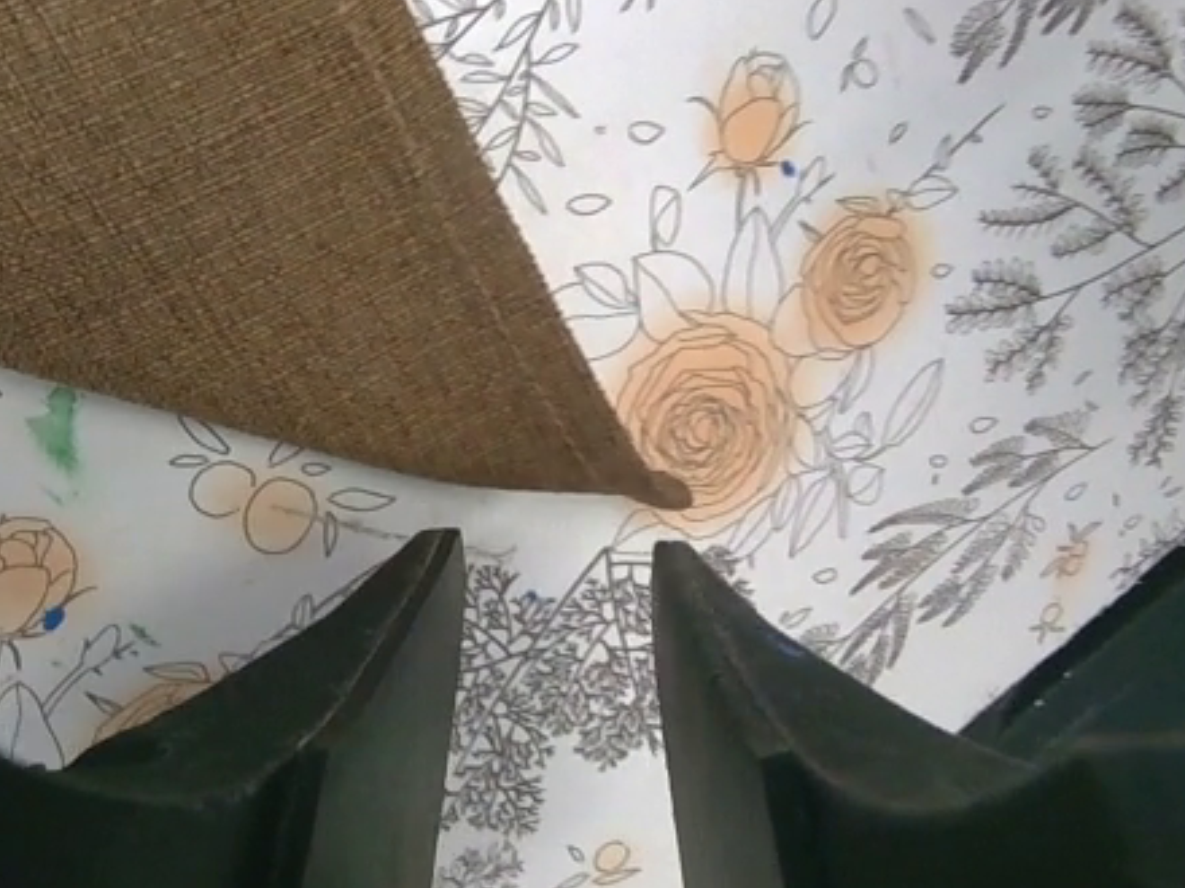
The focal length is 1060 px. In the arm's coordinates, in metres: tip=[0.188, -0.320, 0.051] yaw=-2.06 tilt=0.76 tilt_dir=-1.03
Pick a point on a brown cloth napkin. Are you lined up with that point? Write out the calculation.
Brown cloth napkin: pixel (90, 114)
Where the gripper would land if lowered vertically: (466, 496)
Offset right in the picture ≈ -0.053 m
Offset up in the picture ≈ 0.061 m
Picture right, in the arm's axes = (cos(yaw), sin(yaw)) = (cos(-2.06), sin(-2.06)) = (-0.470, -0.883)
Picture up, in the arm's axes = (-sin(yaw), cos(yaw)) = (0.883, -0.470)
Move = offset right × picture right + offset up × picture up = -0.053 × (-0.470, -0.883) + 0.061 × (0.883, -0.470) = (0.079, 0.018) m
Target = tip + move = (0.188, -0.320) + (0.079, 0.018) = (0.267, -0.302) m
Distance to move = √(0.079² + 0.018²) = 0.081 m
Lined up (within 0.02 m)? 0.081 ≥ 0.02, so no
